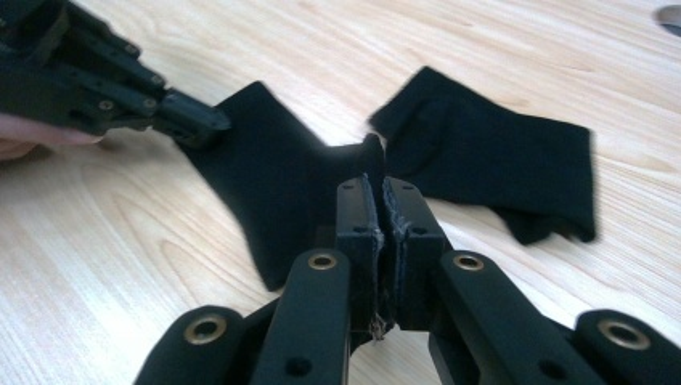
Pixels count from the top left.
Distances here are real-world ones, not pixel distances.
**Question:** The point at (x=587, y=305) is how far from the point at (x=476, y=158)?
**Answer:** ~9.3 cm

**Question:** I'm wondering how far the point at (x=519, y=360) is from the point at (x=309, y=268).
**Answer:** That's roughly 3.9 cm.

**Question:** Estimate the camera's range to the point at (x=476, y=158).
**Answer:** Estimated at 20.5 cm.

**Question:** Which is farther away in this picture, the point at (x=660, y=251) or the point at (x=309, y=268)?
**Answer:** It would be the point at (x=660, y=251).

**Question:** how much further is the point at (x=172, y=32) than the point at (x=519, y=360) from the cam
**Answer:** The point at (x=172, y=32) is 25.4 cm farther back.

**Question:** How far is it from the point at (x=660, y=251) over to the point at (x=668, y=218)?
**Answer:** Looks like 2.3 cm.

**Question:** distance camera the point at (x=668, y=218)
**Answer:** It's about 19.3 cm away.

